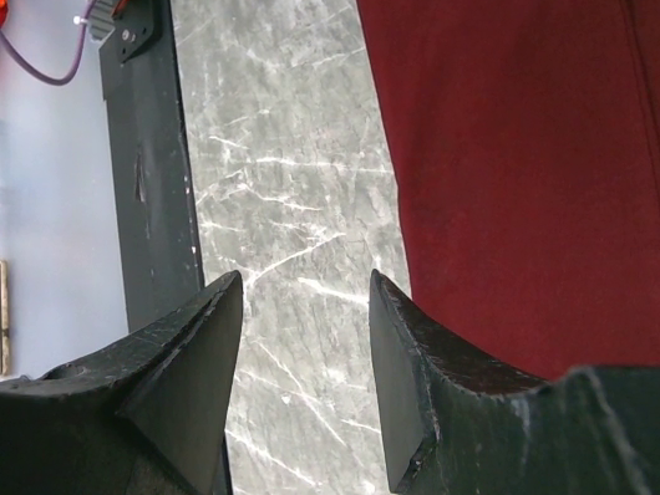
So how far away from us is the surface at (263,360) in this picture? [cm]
35.6 centimetres

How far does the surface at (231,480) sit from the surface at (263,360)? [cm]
10.2 centimetres

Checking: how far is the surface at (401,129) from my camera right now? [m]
0.280 metres

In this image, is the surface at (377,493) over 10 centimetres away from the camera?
Yes

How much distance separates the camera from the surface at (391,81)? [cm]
28.6 centimetres

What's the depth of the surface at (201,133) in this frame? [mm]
411 millimetres

